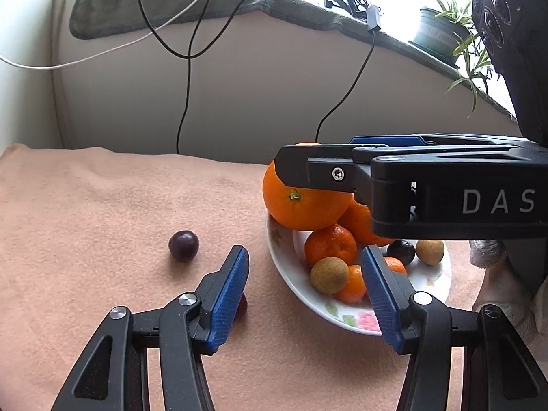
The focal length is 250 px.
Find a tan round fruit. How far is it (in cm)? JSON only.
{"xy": [329, 275], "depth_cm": 15.4}
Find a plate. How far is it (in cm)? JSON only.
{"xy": [286, 243], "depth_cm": 18.6}
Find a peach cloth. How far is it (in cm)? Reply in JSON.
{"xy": [112, 206], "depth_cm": 17.4}
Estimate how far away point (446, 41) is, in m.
0.42
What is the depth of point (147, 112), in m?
0.32
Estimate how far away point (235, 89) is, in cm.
34.5
